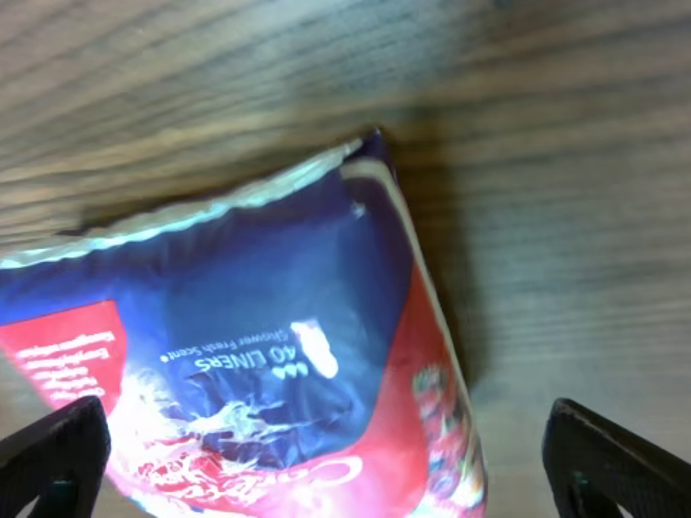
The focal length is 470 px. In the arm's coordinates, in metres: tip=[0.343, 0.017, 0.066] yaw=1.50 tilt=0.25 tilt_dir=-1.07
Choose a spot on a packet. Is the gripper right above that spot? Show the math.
Packet: at (235, 314)
Where the gripper would land: (339, 363)
Gap right in the picture ≈ -0.026 m
Gap up in the picture ≈ 0.009 m
Picture right, in the arm's axes = (cos(yaw), sin(yaw)) = (cos(1.50), sin(1.50)) = (0.071, 0.997)
Picture up, in the arm's axes = (-sin(yaw), cos(yaw)) = (-0.997, 0.071)
Move = gap right × picture right + gap up × picture up = -0.026 × (0.071, 0.997) + 0.009 × (-0.997, 0.071) = (-0.011, -0.025) m
Target = tip + move = (0.343, 0.017) + (-0.011, -0.025) = (0.332, -0.008) m
Distance to move = √((-0.011)² + (-0.025)²) = 0.027 m
Lined up (within 0.02 m)? 0.027 ≥ 0.02, so no
